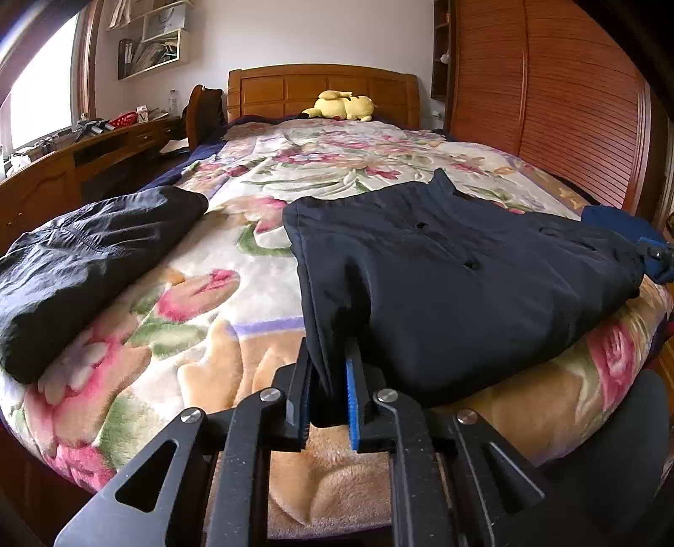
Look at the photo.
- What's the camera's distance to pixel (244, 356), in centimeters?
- 15.2 cm or so.
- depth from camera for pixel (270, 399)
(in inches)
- Estimated at 2.9 in.
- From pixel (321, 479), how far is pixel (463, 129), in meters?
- Roughly 1.828 m in a straight line.
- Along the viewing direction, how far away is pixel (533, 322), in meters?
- The camera is 0.130 m from pixel (533, 322).
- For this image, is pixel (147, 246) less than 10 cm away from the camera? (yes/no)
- no
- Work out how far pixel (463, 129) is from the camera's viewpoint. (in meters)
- Its depth is about 1.298 m.
